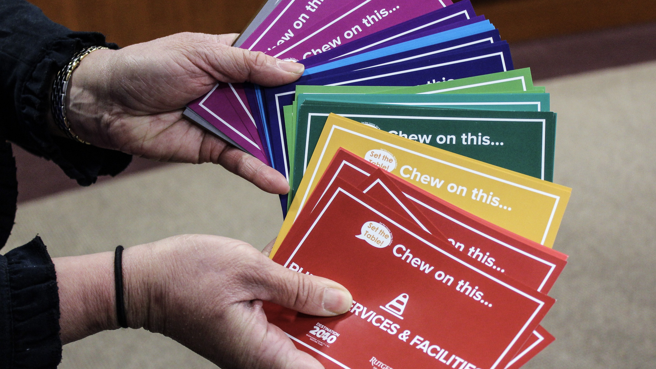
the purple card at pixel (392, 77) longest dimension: 6.3 inches
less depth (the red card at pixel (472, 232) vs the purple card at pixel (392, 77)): the red card
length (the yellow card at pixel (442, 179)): 5.8 inches
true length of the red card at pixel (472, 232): 5.4 inches
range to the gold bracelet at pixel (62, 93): 16.9 inches
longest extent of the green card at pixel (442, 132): 6.0 inches
